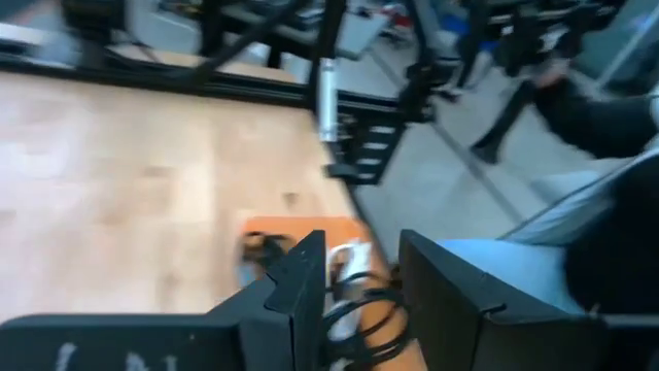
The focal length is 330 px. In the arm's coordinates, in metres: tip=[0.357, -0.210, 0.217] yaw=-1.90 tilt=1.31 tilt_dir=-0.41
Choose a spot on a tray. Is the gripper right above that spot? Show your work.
Tray: at (289, 229)
Spot straight below the gripper: below the image
Offset right in the image ≈ -0.009 m
Offset up in the image ≈ 0.157 m
Image right, in the arm's axes = (cos(yaw), sin(yaw)) = (cos(-1.90), sin(-1.90)) = (-0.323, -0.946)
Image up, in the arm's axes = (-sin(yaw), cos(yaw)) = (0.946, -0.323)
Move = offset right × image right + offset up × image up = -0.009 × (-0.323, -0.946) + 0.157 × (0.946, -0.323) = (0.151, -0.042) m
Goal = tip + move = (0.357, -0.210) + (0.151, -0.042) = (0.508, -0.252) m
Length of the move = √(0.151² + (-0.042)²) = 0.157 m
Lined up (within 0.02 m)? 0.157 ≥ 0.02, so no
